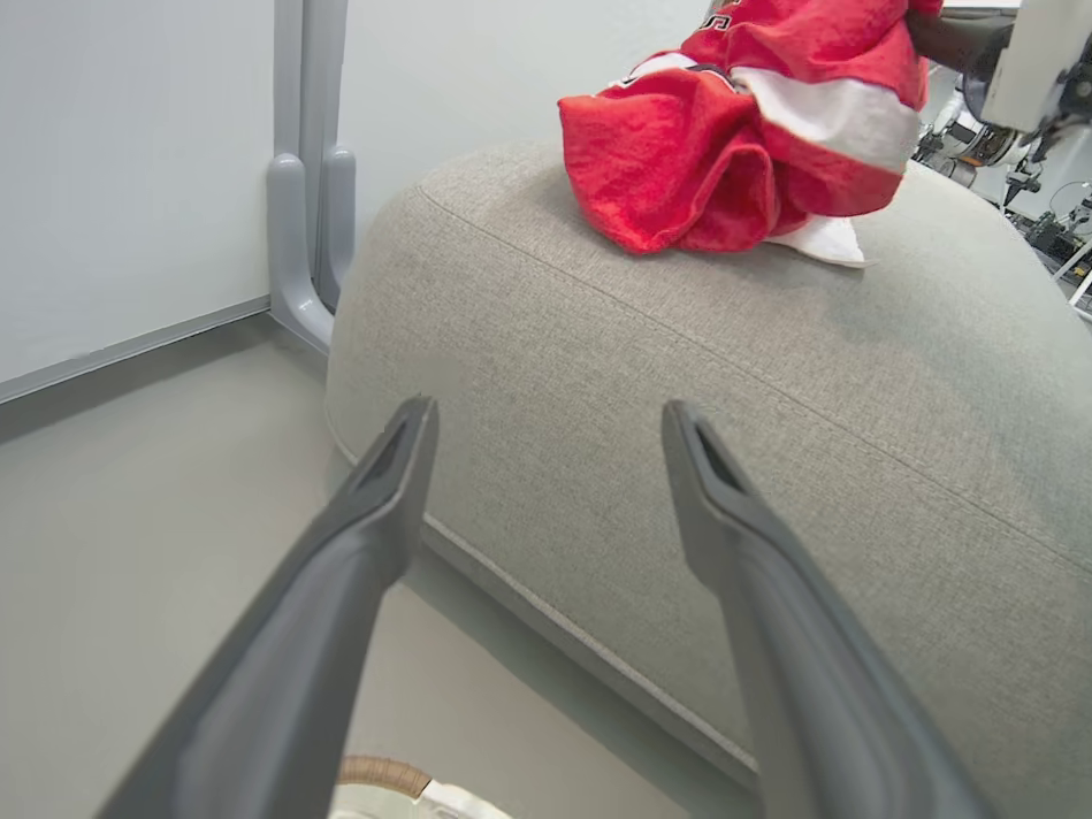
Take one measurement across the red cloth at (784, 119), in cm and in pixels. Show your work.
Actual size ≈ 18.2 cm
Opposite edges: (563, 125), (918, 116)
Size in the image = √((918 − 563)² + (125 − 116)²) = 355 px
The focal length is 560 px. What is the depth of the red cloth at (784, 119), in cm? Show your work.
Distance = focal length × actual size / size in the image = 560 × 18.2 / 355 = 28.7 cm
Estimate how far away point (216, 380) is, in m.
0.656
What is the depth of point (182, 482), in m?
0.541
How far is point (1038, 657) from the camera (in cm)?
25.2
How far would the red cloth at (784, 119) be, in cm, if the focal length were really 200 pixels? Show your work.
Distance = focal length × actual size / size in the image = 200 × 18.2 / 355 = 10.3 cm
